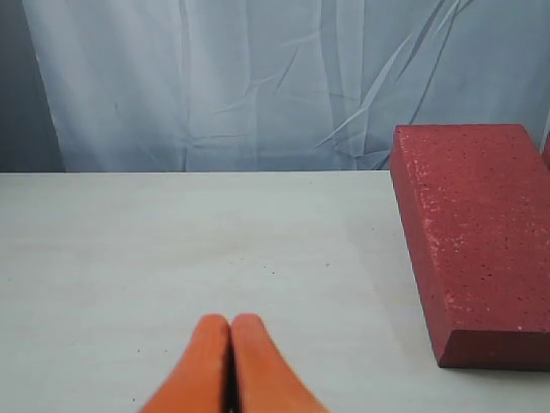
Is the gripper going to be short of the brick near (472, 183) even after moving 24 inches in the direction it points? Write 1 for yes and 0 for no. 0
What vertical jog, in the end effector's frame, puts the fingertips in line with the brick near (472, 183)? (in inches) down by 2.0
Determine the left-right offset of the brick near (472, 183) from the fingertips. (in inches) right by 8.4
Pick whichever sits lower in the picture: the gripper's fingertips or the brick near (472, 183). the gripper's fingertips
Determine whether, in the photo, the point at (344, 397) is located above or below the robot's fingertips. below
